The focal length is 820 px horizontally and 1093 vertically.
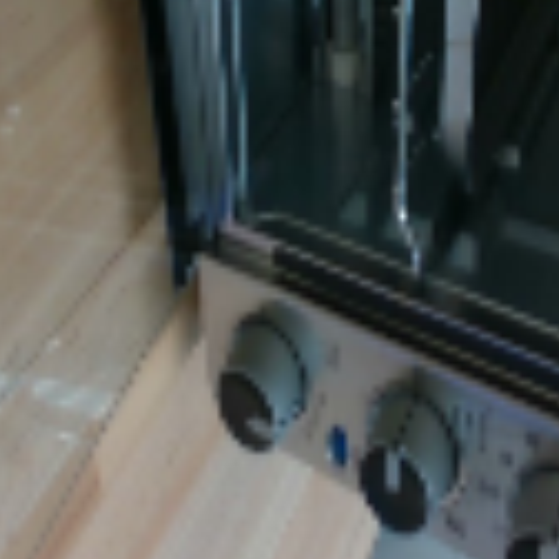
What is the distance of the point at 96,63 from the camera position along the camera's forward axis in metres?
0.297

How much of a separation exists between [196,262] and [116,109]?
0.200 ft

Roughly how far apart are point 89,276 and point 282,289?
75mm

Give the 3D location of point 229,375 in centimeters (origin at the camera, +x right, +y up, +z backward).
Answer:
(-2.0, -2.9, -33.1)

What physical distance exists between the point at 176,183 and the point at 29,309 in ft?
0.208

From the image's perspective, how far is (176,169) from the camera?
1.013 feet

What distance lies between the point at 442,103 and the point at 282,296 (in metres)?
0.084

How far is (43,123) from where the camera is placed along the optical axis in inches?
10.96

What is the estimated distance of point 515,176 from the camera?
34.2 cm

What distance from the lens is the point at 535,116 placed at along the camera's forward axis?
1.199ft

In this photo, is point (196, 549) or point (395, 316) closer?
point (395, 316)

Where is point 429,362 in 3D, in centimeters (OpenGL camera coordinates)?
(5.6, -2.3, -30.4)

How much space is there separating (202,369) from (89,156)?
13.1 centimetres

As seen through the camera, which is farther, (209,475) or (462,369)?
(209,475)

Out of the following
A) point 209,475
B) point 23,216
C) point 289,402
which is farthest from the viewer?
point 209,475

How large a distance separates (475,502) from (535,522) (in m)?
0.036

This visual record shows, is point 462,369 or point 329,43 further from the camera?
point 329,43

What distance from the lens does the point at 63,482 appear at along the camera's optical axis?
1.058 feet

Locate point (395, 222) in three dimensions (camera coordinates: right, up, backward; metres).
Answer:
(0.047, 0.017, -0.329)

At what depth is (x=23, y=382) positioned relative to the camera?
0.956 ft

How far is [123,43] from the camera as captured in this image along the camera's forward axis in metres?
0.307

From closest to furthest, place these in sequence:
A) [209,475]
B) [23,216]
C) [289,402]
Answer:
[23,216] → [289,402] → [209,475]

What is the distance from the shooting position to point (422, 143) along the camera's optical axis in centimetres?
32.2
